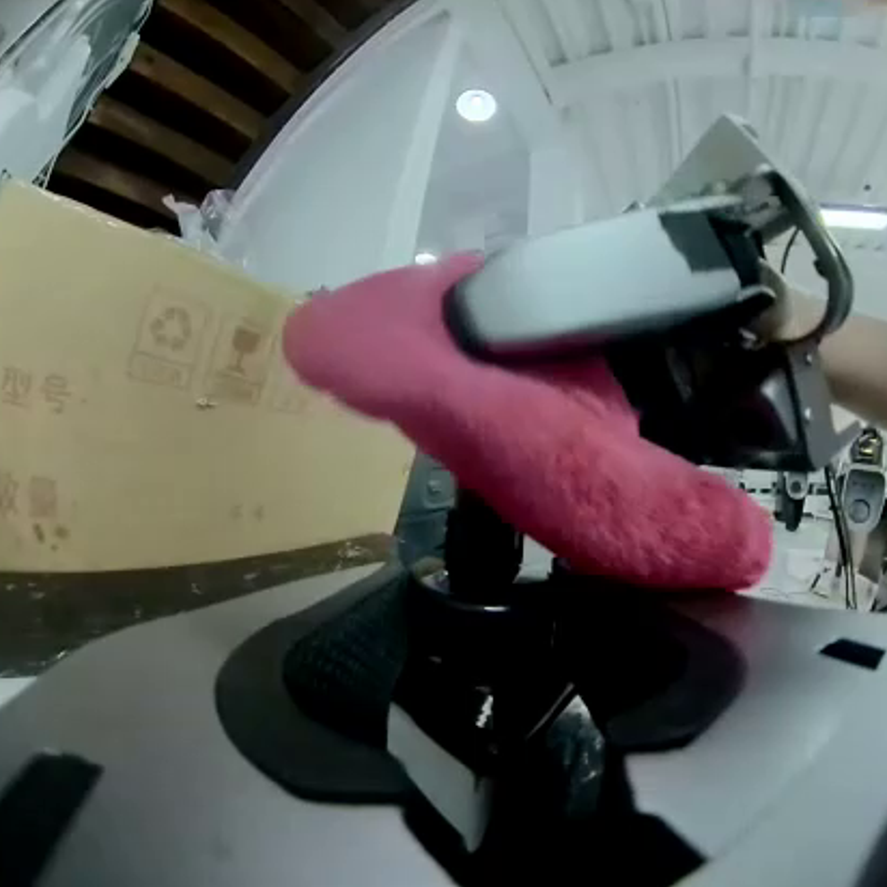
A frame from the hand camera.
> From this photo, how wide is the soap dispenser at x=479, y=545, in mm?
17
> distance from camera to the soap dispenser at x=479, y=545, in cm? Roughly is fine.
7
